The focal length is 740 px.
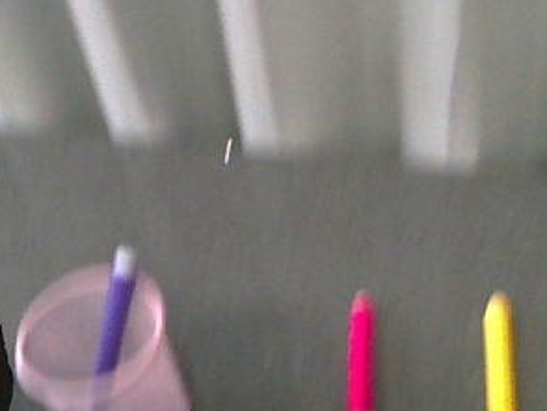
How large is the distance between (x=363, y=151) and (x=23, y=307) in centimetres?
34.6

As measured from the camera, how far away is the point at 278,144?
0.697 metres

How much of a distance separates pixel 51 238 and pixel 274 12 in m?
0.278

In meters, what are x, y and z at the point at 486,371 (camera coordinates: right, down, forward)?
(0.139, 0.108, 0.494)

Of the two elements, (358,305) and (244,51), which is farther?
(244,51)

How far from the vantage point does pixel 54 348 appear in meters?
0.461

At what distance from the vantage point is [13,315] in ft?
1.921

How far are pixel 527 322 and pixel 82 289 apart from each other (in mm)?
301

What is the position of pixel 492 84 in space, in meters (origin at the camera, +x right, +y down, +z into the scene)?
(0.178, -0.099, 0.609)

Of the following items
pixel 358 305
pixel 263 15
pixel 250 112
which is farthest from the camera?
pixel 250 112

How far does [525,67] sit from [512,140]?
7.4cm

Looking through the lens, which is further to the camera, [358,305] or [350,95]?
[350,95]

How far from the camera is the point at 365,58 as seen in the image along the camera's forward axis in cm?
65.8

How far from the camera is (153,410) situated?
0.440 m

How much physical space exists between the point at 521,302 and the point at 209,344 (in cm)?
22.5

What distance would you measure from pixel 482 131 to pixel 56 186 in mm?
397

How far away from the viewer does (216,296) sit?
0.576 meters

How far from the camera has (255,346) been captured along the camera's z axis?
53.4cm

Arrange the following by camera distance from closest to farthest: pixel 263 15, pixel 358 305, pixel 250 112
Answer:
pixel 358 305 < pixel 263 15 < pixel 250 112

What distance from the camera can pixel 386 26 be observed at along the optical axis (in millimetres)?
623

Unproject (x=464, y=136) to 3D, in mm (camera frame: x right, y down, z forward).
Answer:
(162, -59, 638)

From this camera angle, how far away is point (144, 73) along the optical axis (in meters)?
0.695
